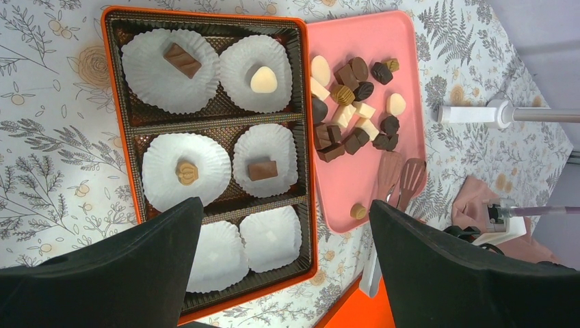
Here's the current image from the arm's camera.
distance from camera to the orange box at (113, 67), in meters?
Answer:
0.257 meters.
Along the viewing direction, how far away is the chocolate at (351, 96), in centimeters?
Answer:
40.6 centimeters.
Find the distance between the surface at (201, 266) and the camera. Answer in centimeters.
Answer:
37.1 centimeters.
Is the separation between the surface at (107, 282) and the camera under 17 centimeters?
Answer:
Yes.
